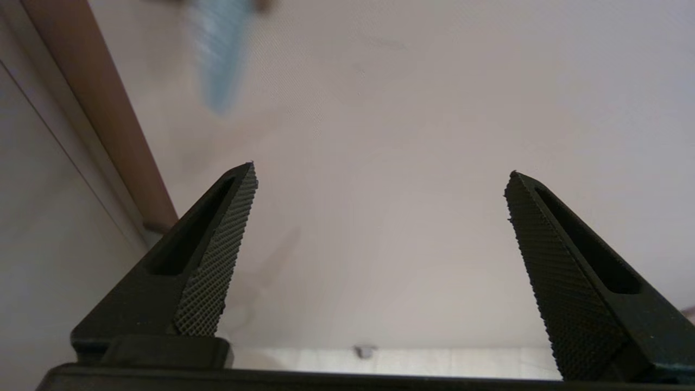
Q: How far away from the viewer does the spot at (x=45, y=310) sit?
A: 63.1 cm
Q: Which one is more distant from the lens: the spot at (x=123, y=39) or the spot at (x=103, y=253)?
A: the spot at (x=103, y=253)
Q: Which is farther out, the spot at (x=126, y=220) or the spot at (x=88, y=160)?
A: the spot at (x=126, y=220)
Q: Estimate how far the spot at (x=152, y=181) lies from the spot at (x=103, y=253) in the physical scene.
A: 18.3 cm
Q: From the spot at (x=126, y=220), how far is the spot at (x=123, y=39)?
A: 70.0 cm
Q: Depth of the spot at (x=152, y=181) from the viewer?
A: 76.8 cm
